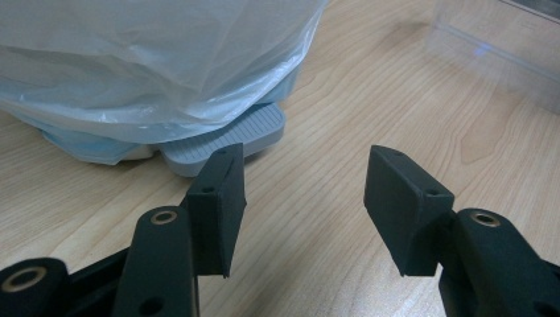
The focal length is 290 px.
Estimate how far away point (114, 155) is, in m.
0.137
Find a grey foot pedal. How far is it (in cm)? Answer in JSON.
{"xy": [255, 130], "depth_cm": 15.2}
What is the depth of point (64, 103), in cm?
11.1
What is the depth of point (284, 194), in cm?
16.6
